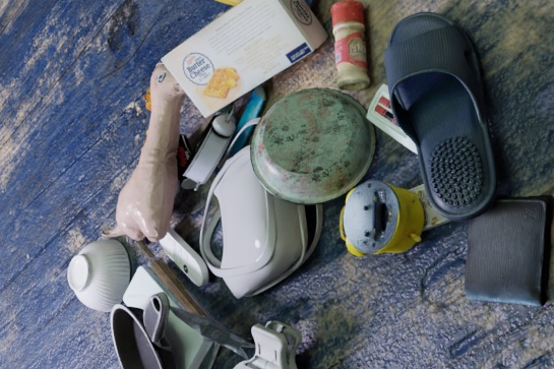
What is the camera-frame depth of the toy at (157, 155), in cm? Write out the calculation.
Edge pixels: (170, 73), (134, 240)
True size across the line of sight ~ 25.2 cm
Apparent size = sqrt((170 - 134)**2 + (240 - 73)**2) = 171 px
Focal length ~ 930 px
Depth = focal length * true size / apparent size = 930 * 25.2 / 171 = 137.1 cm
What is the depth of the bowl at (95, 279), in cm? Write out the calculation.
Edge pixels: (101, 237), (101, 312)
True size across the line of sight ~ 11.9 cm
Apparent size = 312 - 237 = 75 px
Depth = focal length * true size / apparent size = 930 * 11.9 / 75 = 147.6 cm
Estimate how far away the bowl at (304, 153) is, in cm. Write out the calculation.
Edge pixels: (250, 146), (375, 146)
True size across the line of sight ~ 15.2 cm
Apparent size = 375 - 250 = 125 px
Depth = focal length * true size / apparent size = 930 * 15.2 / 125 = 113.1 cm
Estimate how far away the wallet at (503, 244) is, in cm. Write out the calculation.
Edge pixels: (509, 198), (509, 303)
True size across the line of sight ~ 10.9 cm
Apparent size = 303 - 198 = 105 px
Depth = focal length * true size / apparent size = 930 * 10.9 / 105 = 96.5 cm
